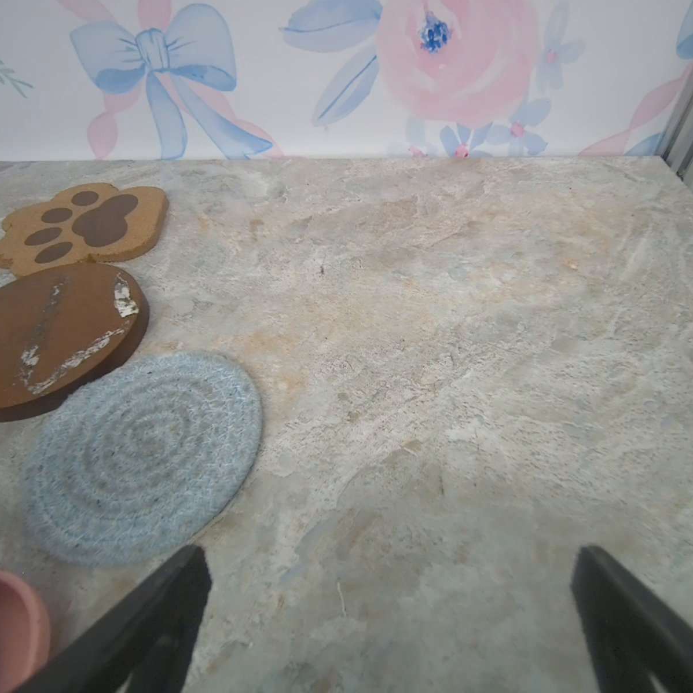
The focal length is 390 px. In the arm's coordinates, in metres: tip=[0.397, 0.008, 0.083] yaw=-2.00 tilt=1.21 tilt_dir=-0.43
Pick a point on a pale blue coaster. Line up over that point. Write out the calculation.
Pale blue coaster: pixel (142, 456)
Going straight down, the gripper lands at: (387, 625)
Gap right in the image ≈ -0.113 m
Gap up in the image ≈ 0.062 m
Image right, in the arm's axes = (cos(yaw), sin(yaw)) = (cos(-2.00), sin(-2.00)) = (-0.416, -0.909)
Image up, in the arm's axes = (-sin(yaw), cos(yaw)) = (0.909, -0.416)
Move = gap right · image right + gap up · image up = -0.113 · (-0.416, -0.909) + 0.062 · (0.909, -0.416) = (0.103, 0.077) m
New position = tip + move = (0.397, 0.008) + (0.103, 0.077) = (0.500, 0.085) m
Length of the move = √(0.103² + 0.077²) = 0.129 m
Lined up before the move (within 0.02 m)? 0.129 ≥ 0.02, so no
